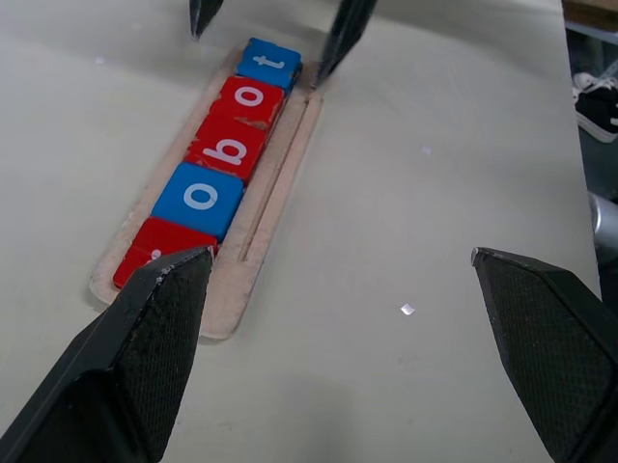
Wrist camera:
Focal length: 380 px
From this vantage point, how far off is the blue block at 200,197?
16.5 cm
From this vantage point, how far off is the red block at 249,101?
19.5 cm
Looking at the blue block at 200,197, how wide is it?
3.2 cm
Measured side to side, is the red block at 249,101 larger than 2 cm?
Yes
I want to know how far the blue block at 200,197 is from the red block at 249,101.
6.2 cm
